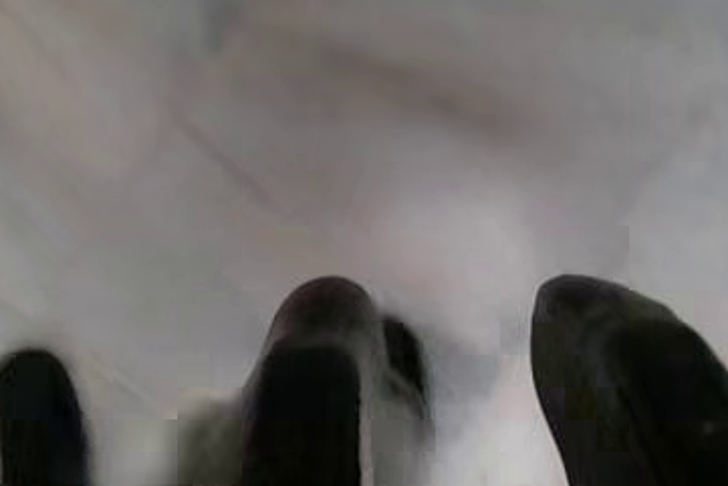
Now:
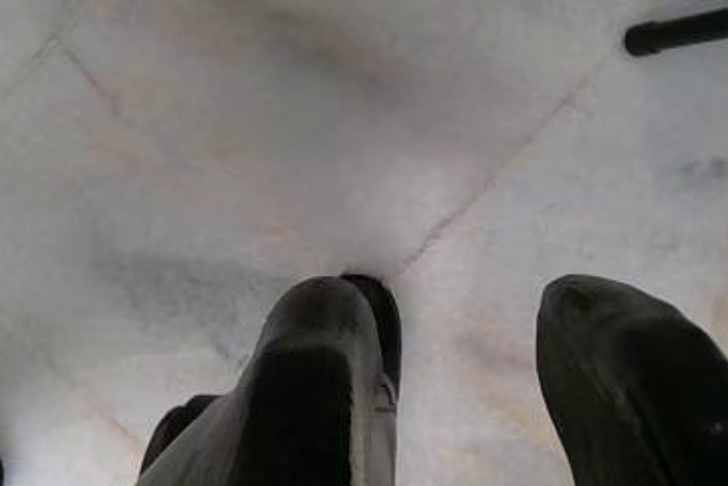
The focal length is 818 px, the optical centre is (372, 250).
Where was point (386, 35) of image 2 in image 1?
[502, 75]
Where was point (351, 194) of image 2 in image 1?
[487, 237]
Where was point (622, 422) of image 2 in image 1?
on the gripper
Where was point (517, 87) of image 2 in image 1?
[642, 109]
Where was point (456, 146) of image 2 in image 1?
[588, 176]
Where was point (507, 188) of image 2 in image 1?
[645, 212]
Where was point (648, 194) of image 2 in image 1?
out of view
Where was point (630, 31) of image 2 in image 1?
out of view
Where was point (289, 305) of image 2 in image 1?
on the gripper
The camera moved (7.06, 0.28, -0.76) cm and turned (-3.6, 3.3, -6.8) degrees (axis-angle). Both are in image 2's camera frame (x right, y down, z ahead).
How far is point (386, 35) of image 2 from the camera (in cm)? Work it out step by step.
Match in image 1: (502, 75)
Lens distortion: small
With the camera's turn undone = (502, 75) rotated by (3.6, -3.3, 6.8) degrees = (479, 36)
Shift in x = 479 - 386 = 93 px
Pixels from centre = 479 - 372 = 107 px
Depth = (focal length * move right - pixels from centre * move ahead) / shift = (818 * 7.06 - 107 * (-0.76)) / 93 = (5775.08 - (-81.32)) / 93 = 5856.4 / 93 = 63.0 cm
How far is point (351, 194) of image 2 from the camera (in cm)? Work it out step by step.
Match in image 1: (487, 237)
Lens distortion: small
With the camera's turn undone = (487, 237) rotated by (3.6, -3.3, 6.8) degrees = (443, 197)
Shift in x = 443 - 351 = 92 px
Pixels from centre = 443 - 372 = 71 px
Depth = (focal length * move right - pixels from centre * move ahead) / shift = (818 * 7.06 - 71 * (-0.76)) / 92 = (5775.08 - (-53.96)) / 92 = 5829.04 / 92 = 63.4 cm
